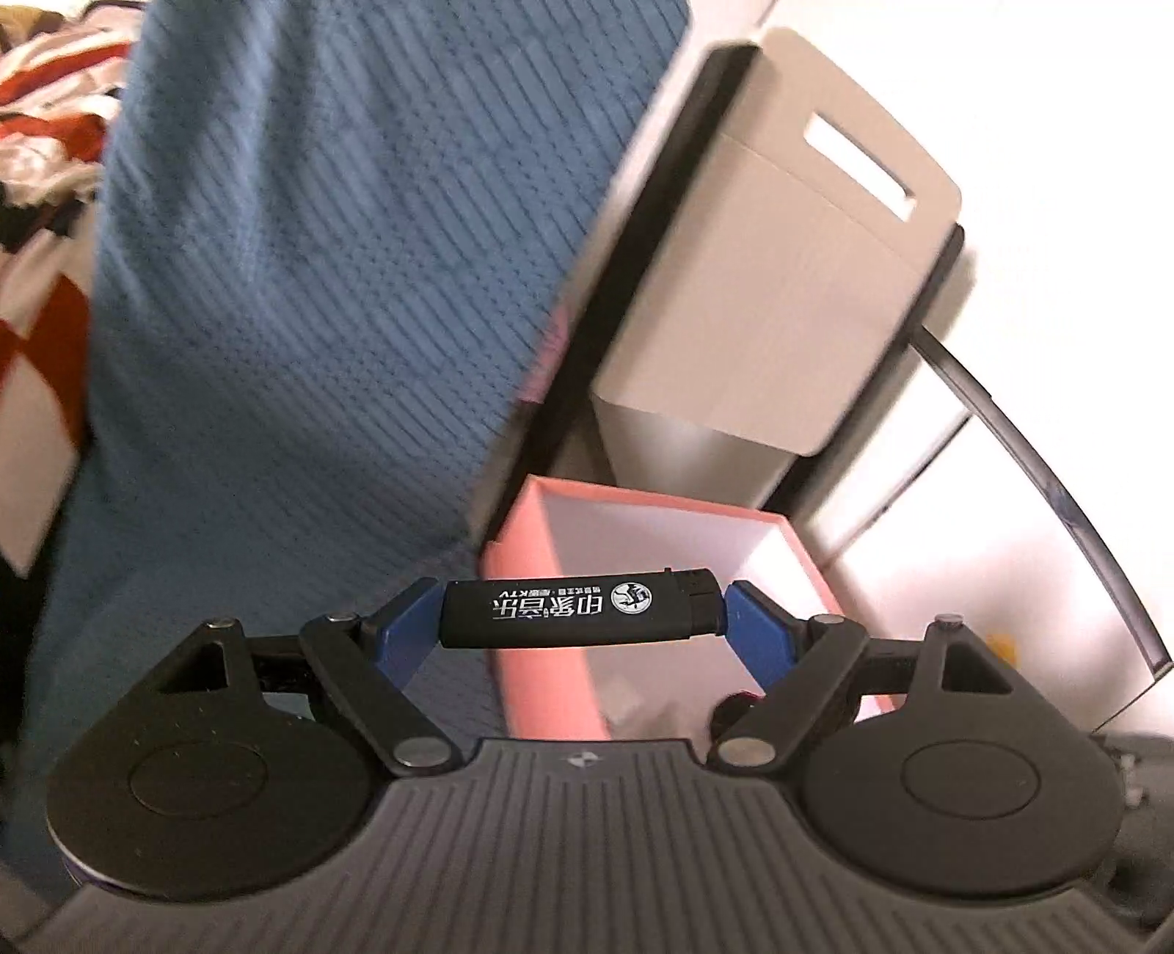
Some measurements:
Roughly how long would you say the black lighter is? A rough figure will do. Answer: 7 cm
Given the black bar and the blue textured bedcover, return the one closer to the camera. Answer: The blue textured bedcover
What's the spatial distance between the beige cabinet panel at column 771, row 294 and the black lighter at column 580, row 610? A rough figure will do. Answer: 39 cm
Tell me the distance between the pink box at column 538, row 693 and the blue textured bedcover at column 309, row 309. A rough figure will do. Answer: 32 cm
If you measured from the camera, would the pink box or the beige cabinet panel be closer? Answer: The pink box
